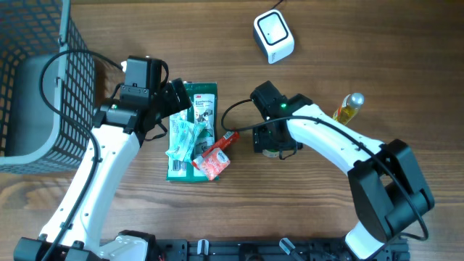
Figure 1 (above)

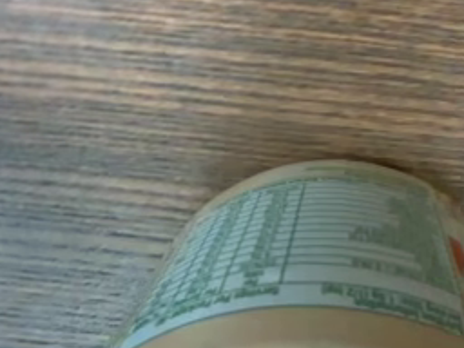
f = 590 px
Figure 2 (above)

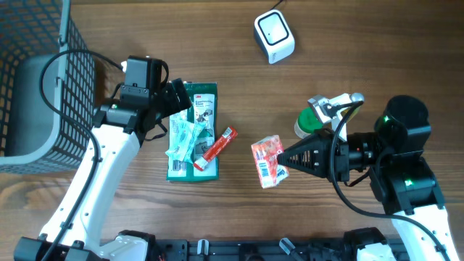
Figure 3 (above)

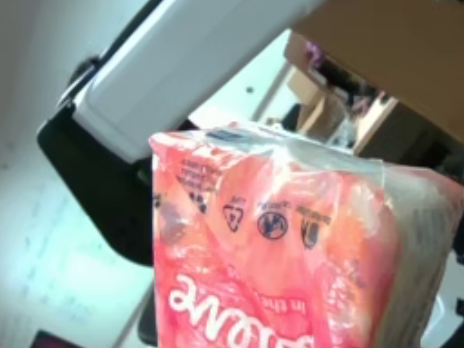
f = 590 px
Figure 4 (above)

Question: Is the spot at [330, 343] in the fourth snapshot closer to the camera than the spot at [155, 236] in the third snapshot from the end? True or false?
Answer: true

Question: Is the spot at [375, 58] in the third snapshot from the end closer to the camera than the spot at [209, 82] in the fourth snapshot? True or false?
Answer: true

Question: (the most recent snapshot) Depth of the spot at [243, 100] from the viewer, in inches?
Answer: 110.2

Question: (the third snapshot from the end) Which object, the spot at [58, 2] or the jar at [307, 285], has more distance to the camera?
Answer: spot at [58, 2]

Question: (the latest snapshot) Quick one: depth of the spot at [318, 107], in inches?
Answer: 91.5

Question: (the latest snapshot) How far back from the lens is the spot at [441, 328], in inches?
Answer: 15.6

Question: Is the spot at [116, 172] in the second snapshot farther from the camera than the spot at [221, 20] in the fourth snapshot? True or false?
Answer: false

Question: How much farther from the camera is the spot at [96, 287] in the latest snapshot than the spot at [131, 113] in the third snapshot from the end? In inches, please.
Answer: 125.2

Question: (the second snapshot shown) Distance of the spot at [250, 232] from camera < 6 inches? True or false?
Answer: true

